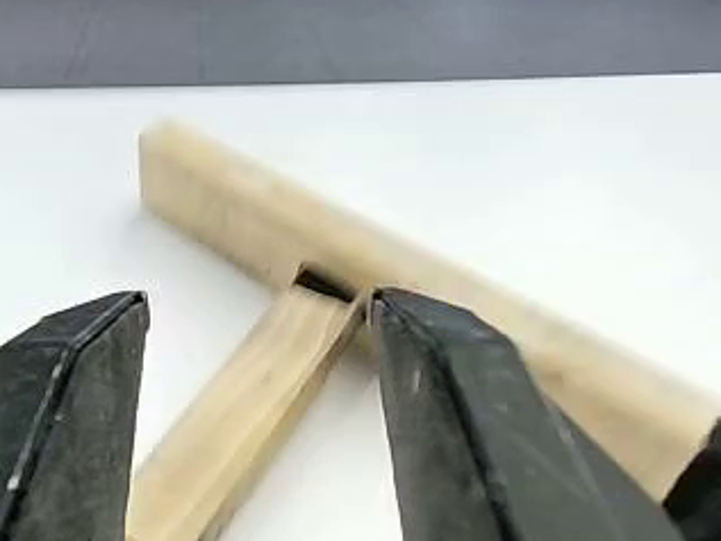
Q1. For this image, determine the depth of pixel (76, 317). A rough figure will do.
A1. 8 cm.

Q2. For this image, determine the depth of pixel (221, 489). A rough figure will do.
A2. 18 cm.

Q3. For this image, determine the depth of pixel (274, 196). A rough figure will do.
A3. 26 cm.

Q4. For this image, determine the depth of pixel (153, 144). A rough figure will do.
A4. 28 cm.

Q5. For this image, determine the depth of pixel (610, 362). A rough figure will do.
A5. 20 cm.

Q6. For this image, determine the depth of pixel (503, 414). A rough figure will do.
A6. 7 cm.

